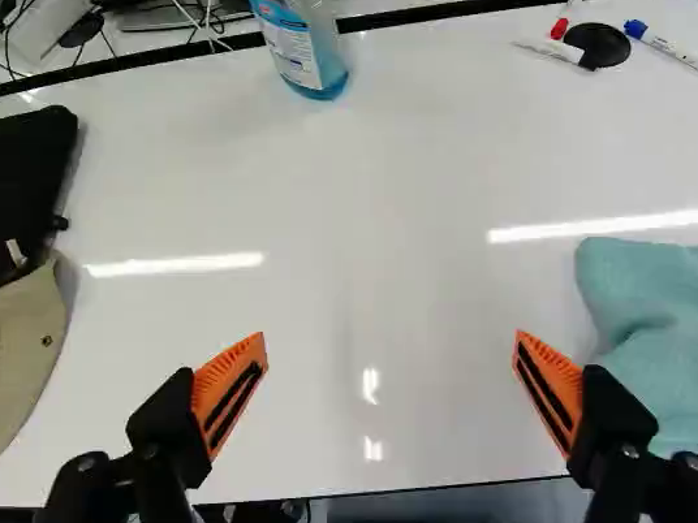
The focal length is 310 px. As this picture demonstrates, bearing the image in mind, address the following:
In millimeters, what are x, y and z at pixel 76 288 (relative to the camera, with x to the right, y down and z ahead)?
(-324, 33, 404)

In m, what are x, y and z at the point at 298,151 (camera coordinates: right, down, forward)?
(-0.064, -0.142, 0.417)

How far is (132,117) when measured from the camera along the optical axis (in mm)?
493

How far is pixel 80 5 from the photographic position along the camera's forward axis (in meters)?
0.564

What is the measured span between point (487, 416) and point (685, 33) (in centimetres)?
58.8

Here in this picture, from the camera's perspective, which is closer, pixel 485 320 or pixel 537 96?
pixel 485 320

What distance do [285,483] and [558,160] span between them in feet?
1.465

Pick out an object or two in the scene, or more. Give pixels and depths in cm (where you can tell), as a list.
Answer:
- bottle (300, 39): 36.8 cm
- towel (693, 337): 19.4 cm
- hat (17, 362)

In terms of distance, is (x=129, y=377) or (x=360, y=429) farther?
(x=129, y=377)

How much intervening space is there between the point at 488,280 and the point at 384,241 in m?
0.120

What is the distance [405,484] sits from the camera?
26.3 centimetres

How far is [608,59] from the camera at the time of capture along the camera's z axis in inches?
14.91

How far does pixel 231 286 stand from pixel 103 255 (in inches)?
7.03

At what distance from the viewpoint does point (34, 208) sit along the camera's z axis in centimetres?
42.2

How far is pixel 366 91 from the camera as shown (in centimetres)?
43.5

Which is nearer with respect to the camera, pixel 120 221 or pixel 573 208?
pixel 573 208

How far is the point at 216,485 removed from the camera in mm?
294

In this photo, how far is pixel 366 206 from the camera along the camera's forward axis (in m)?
0.370
